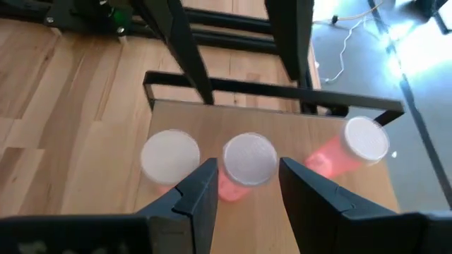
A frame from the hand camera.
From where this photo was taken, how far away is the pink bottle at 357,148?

12.8 cm.

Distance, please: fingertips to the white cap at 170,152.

About 3.9 cm from the white cap at 170,152.

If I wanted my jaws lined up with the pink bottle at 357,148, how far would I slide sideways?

From here, 6.1 cm to the right.

